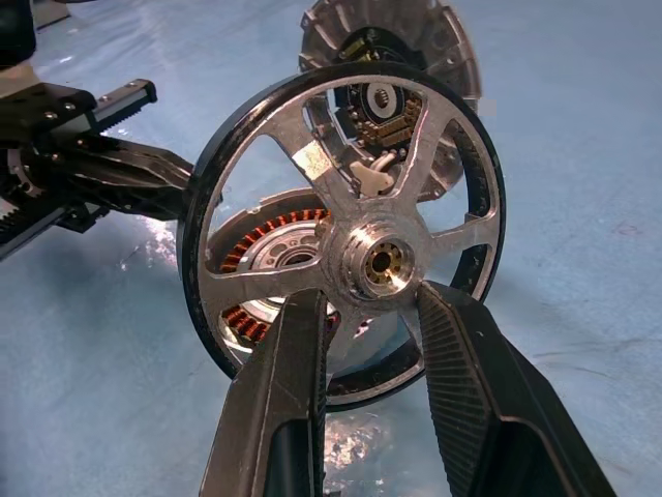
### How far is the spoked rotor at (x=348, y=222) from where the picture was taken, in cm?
9 cm.

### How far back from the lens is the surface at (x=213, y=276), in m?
0.09 m.

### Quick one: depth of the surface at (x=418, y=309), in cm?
10 cm.

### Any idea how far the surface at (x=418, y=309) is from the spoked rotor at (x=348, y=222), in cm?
3 cm.

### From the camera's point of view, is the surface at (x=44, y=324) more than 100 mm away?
Yes.

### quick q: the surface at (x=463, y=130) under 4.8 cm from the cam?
No.

